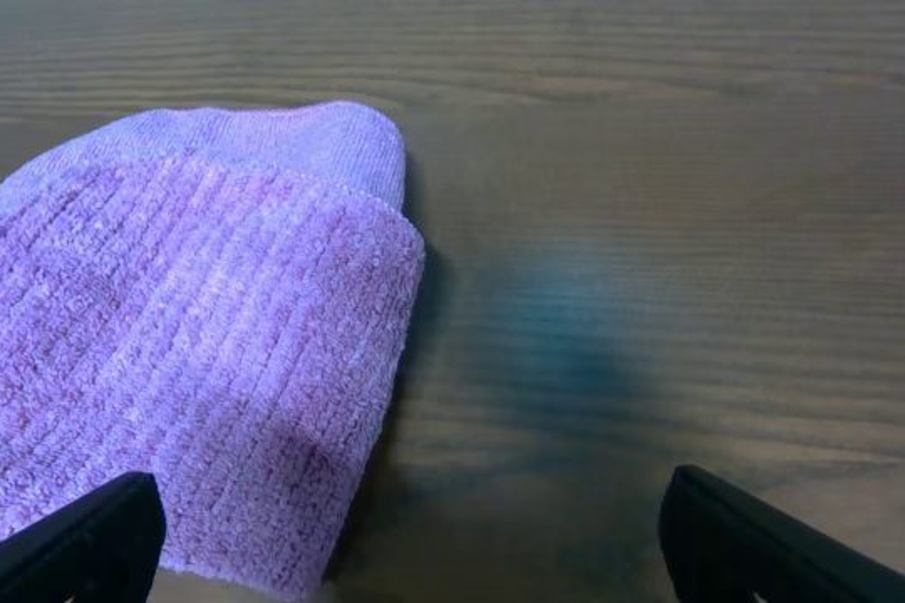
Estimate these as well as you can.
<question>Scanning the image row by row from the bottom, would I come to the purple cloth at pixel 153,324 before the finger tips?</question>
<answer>no</answer>
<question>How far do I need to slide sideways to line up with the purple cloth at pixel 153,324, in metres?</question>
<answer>left: 0.073</answer>
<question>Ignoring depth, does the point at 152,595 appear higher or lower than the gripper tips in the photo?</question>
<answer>lower</answer>
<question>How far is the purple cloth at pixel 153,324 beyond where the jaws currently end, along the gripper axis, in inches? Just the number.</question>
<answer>2.8</answer>
